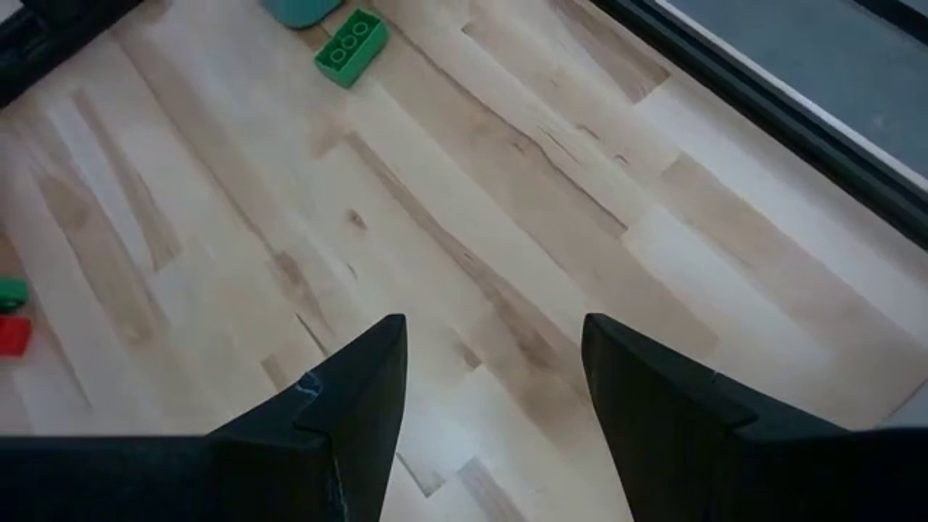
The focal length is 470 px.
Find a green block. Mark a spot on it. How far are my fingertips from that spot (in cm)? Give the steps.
Where the fingertips would meet: pixel (507, 337), depth ≈ 10.9 cm
Green block: pixel (355, 44), depth ≈ 40.7 cm
Ahead = object depth - fingertip depth = 40.7 - 10.9 = 29.8 cm
Right of the fingertips ≈ -10.2 cm
Down from the fingertips ≈ -20.3 cm
Total distance = sqrt(ahead^2 + right^2 + down^2) = sqrt(29.8^2 + (-10.2)^2 + (-20.3)^2) = 37.5 cm
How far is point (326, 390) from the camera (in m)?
0.07
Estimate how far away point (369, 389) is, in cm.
7.1
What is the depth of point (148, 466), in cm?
3.4
